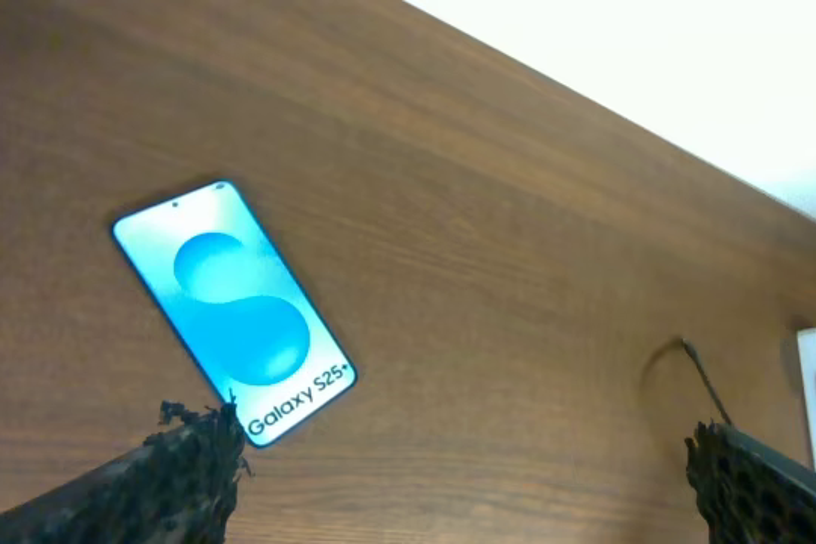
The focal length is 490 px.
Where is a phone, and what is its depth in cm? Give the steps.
Location: (197, 247)
Opposite edges: (168, 202), (309, 416)
Apparent span = √((309 - 168)² + (416 - 202)²) = 256 px
Real span ≈ 15.7 cm
Depth = focal length × real span / apparent span = 490 × 15.7 / 256 = 30.1 cm
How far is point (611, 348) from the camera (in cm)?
44.8
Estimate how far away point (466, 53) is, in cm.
46.7
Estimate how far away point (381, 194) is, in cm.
38.0
